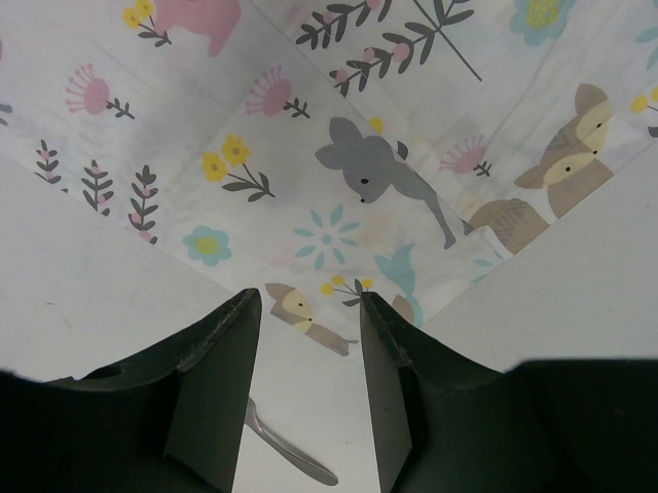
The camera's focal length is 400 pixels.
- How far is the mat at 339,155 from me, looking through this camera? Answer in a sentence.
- The mat at 339,155 sits 0.200 m from the camera.
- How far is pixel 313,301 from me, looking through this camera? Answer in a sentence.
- Pixel 313,301 sits 0.251 m from the camera.
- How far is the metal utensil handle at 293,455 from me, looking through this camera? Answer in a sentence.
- The metal utensil handle at 293,455 sits 0.343 m from the camera.
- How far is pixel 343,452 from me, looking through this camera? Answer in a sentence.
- Pixel 343,452 sits 0.349 m from the camera.
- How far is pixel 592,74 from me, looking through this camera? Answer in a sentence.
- Pixel 592,74 sits 0.185 m from the camera.
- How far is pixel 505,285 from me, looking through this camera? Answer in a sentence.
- Pixel 505,285 sits 0.254 m from the camera.
